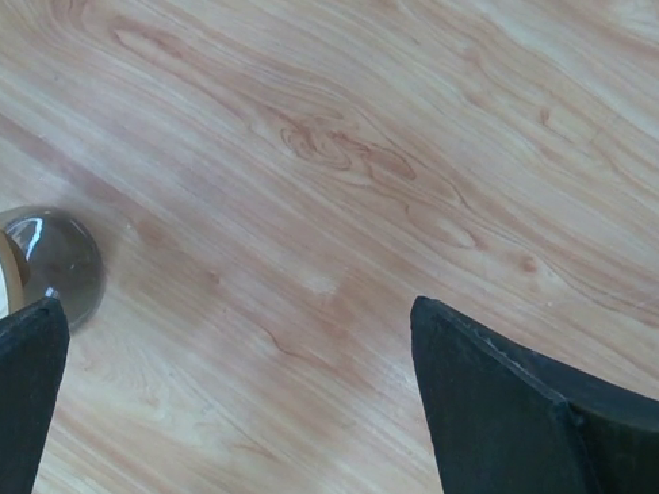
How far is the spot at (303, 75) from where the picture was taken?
34.7 cm.

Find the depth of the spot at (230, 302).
35.5 cm.

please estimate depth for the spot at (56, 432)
36.2 cm.

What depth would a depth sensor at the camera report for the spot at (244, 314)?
35.5 cm.

